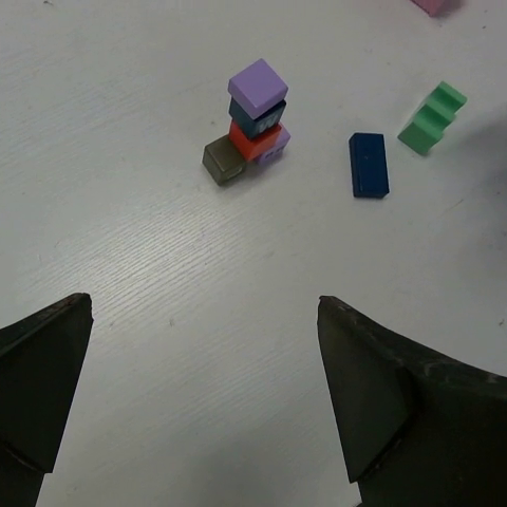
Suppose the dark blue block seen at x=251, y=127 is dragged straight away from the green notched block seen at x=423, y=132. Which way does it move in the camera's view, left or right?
left
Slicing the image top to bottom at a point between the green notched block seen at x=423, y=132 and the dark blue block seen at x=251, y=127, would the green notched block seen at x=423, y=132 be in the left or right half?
right
